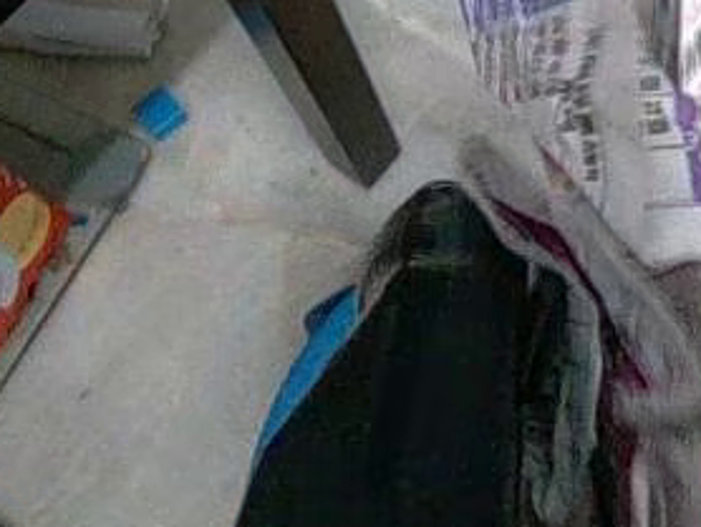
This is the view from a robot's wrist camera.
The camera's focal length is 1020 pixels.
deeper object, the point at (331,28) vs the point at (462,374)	The point at (331,28).
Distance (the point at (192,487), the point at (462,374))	653 millimeters.
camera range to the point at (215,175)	745 millimeters.
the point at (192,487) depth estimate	695 millimeters.
